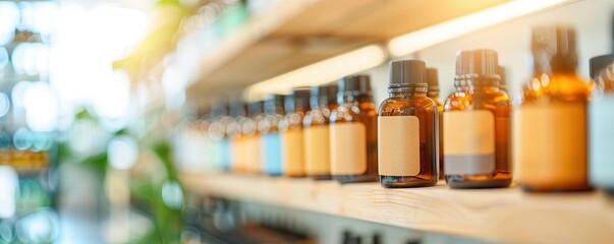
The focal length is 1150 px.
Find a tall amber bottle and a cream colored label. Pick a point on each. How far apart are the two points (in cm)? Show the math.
Tall amber bottle: pixel (552, 116), depth ≈ 57.7 cm
Cream colored label: pixel (551, 143), depth ≈ 57.8 cm
Offset across the image ≈ 1.4 cm
Depth offset = 57.8 - 57.7 = 0.1 cm
Total distance = sqrt(offset across the image^2 + depth offset^2) = sqrt(1.4^2 + 0.1^2) = 1.4 cm
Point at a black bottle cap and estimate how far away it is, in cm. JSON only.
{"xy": [554, 49], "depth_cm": 59.4}
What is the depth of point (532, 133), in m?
0.586
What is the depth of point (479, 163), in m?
0.670
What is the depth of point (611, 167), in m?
0.543
